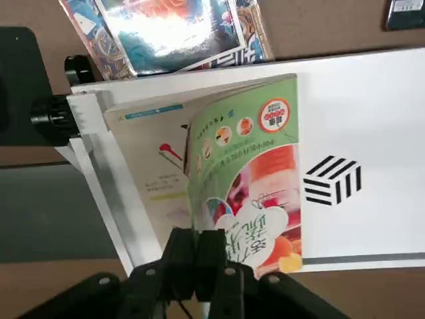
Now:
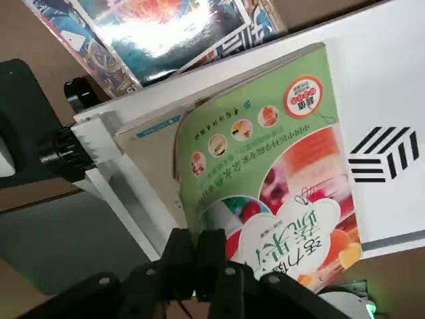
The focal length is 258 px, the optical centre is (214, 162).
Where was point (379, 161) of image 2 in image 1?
[328, 186]
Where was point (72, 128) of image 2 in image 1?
[67, 97]
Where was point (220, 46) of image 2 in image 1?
[215, 60]
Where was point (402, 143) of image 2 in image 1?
[348, 174]
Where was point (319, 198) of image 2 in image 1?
[272, 205]
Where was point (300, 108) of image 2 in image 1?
[270, 124]
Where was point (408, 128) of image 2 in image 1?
[355, 162]
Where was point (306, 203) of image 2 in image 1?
[260, 207]
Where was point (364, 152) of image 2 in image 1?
[317, 175]
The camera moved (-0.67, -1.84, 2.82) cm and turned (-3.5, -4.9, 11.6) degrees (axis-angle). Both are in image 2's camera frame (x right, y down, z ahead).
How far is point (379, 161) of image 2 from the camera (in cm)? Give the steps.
In image 1: (328, 186)
Lens distortion: small
Corrected for the turn = (328, 186) rotated by (3.5, 4.9, -11.6) degrees = (356, 144)
Disparity in x = 356 − 379 = -23 px
Pixels from centre = 356 − 214 = 142 px
Depth = (focal length × move right − pixels from centre × move ahead) ÷ disparity = (258 × (-0.67) − 142 × 2.82) ÷ (-23) = (-172.86 − 400.44) ÷ (-23) = -573.3 ÷ (-23) = 24.9 cm
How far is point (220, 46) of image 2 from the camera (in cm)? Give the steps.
In image 1: (215, 60)
Lens distortion: small
Corrected for the turn = (215, 60) rotated by (3.5, 4.9, -11.6) degrees = (215, 41)
Disparity in x = 215 − 220 = -5 px, too small to triangulate
Estimated depth ≈ 28.2 cm
